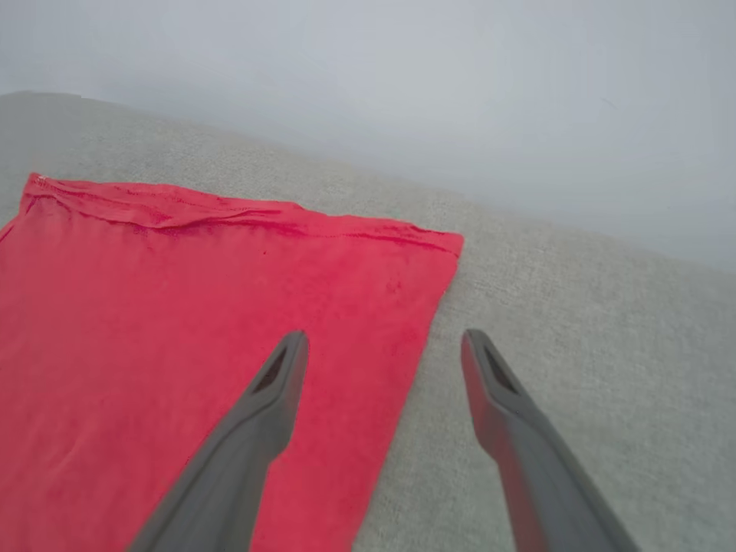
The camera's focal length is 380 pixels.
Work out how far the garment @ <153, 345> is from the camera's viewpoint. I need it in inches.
9.5

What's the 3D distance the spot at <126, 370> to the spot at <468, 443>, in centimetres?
20.7

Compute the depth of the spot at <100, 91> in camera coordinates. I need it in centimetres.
58.9

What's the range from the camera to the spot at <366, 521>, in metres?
0.186

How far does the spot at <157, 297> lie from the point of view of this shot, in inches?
10.3

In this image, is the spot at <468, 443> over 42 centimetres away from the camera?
No.

